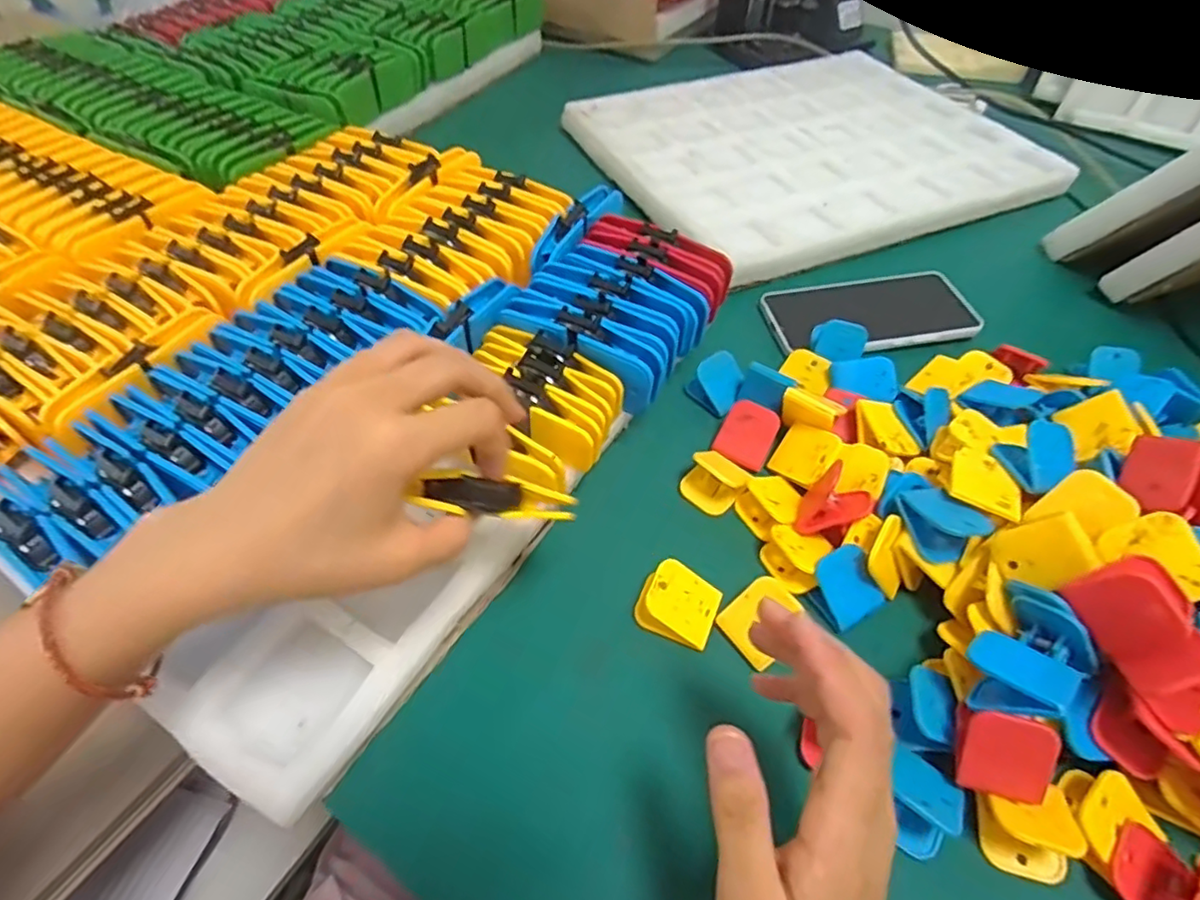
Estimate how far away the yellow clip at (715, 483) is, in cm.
40.3
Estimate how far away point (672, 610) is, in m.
0.343
